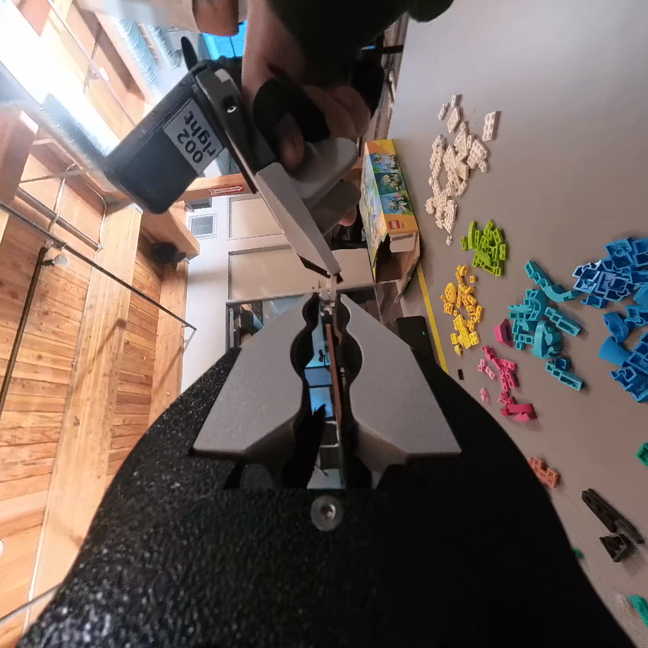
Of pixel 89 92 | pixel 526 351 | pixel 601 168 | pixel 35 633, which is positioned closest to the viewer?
pixel 35 633

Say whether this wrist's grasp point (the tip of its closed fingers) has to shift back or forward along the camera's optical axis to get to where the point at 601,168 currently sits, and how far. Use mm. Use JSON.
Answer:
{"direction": "forward", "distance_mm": 32}

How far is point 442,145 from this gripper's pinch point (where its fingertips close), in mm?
374

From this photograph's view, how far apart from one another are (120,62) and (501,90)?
615.3 centimetres

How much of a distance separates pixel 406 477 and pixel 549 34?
339 mm

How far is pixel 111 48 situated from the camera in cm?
388.6

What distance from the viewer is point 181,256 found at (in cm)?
455.1

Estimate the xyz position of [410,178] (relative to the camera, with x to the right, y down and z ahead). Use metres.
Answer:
(0.169, -0.282, 0.527)

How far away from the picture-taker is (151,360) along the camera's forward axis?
13.015 feet

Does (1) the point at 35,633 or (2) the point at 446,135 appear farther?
(2) the point at 446,135

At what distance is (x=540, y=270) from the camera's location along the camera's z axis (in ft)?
0.80

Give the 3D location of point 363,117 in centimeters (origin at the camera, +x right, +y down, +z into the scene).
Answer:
(2.6, -13.6, 17.9)

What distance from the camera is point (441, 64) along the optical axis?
0.37 meters

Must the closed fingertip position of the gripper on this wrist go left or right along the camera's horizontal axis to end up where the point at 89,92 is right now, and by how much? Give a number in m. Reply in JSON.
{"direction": "left", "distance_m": 2.924}

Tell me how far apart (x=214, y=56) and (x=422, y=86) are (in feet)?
19.89

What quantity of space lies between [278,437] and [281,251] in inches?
192.35

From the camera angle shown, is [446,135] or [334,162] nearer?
[334,162]

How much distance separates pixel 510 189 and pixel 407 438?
308 mm

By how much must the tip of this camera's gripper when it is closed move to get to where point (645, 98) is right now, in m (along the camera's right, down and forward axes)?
(0.185, -0.115, 0.005)

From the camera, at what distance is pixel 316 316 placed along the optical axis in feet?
0.42

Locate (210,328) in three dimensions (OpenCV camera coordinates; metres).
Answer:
(-1.776, 0.077, 4.264)

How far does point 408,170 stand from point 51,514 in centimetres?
362.0

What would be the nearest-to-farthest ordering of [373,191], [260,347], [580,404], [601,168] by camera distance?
1. [260,347]
2. [601,168]
3. [580,404]
4. [373,191]

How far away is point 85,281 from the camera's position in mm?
3019

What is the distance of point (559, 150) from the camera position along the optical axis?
21.4 centimetres

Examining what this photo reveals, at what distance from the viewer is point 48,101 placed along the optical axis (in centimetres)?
195.7

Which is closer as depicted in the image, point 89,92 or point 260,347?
point 260,347
